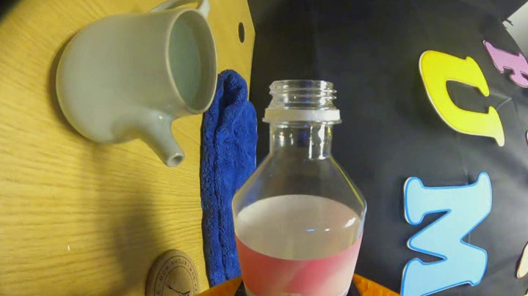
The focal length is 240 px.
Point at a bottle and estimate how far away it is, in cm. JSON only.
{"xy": [297, 204], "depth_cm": 7.9}
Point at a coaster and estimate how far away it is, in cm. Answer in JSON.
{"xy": [173, 274], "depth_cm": 14.4}
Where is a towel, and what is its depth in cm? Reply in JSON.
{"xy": [229, 120], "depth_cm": 25.9}
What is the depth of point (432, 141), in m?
0.484
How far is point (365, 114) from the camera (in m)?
0.500
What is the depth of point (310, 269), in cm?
7.6
